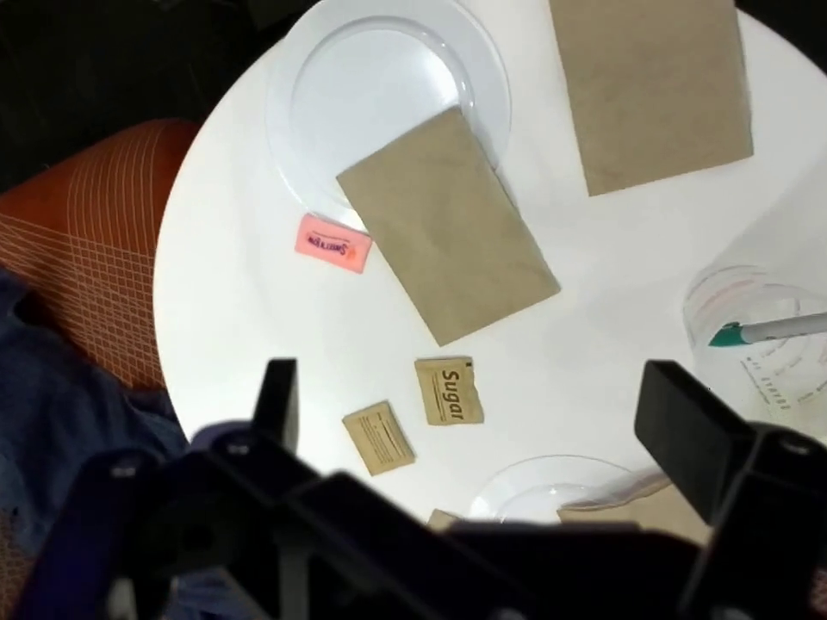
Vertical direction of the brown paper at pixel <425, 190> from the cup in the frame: up
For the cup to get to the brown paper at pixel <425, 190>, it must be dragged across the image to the left.
